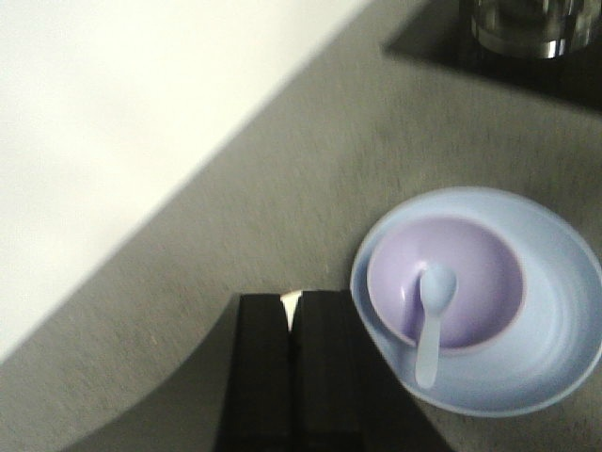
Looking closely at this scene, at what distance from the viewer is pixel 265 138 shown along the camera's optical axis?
680 mm

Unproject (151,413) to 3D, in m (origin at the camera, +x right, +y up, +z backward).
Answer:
(-0.021, -0.032, -0.072)

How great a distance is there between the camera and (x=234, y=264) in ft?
1.848

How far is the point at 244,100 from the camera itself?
0.694 meters

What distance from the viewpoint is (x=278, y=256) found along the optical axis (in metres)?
0.551

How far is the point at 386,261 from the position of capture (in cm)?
46.3

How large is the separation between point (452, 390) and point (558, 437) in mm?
85

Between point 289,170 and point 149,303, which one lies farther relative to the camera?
point 289,170

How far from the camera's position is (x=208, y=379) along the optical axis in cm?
8.3

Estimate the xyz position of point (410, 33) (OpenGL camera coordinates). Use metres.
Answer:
(0.189, 0.269, -0.724)

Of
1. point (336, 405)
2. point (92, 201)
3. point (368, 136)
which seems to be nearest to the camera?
point (336, 405)

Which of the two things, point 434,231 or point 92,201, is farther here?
point 92,201

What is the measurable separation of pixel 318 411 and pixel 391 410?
0.012 m

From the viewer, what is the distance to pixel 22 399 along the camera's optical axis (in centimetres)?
53.1

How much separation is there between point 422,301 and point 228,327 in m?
0.371

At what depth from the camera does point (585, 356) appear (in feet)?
1.250

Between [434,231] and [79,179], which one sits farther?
[79,179]

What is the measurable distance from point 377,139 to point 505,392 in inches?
13.43

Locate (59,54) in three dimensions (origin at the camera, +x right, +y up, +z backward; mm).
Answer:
(-235, 157, -480)

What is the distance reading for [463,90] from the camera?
63.3 cm

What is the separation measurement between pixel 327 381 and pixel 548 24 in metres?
0.665

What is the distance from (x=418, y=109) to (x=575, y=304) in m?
0.320

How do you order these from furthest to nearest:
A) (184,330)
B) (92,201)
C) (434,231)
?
(92,201)
(184,330)
(434,231)
